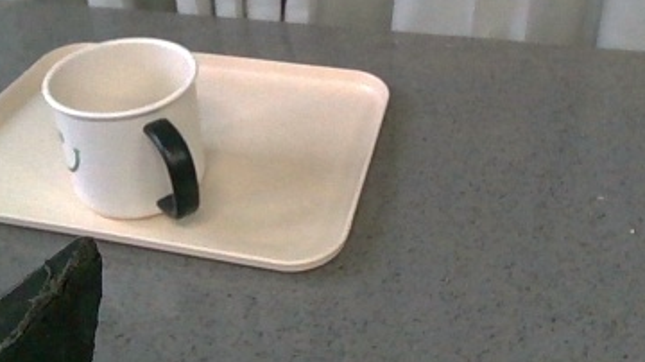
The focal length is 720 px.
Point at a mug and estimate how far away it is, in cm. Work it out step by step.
Position in the image: (120, 94)
Edge pixels: (117, 39), (129, 218)
Size in pixels = √((129 - 117)² + (218 - 39)²) = 179 px
Physical size ≈ 12.2 cm
Distance from the camera = focal length × physical size / size in pixels = 720 × 12.2 / 179 = 49.1 cm
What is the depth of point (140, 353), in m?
0.375
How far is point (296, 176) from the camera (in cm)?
50.2
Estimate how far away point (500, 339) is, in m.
0.381
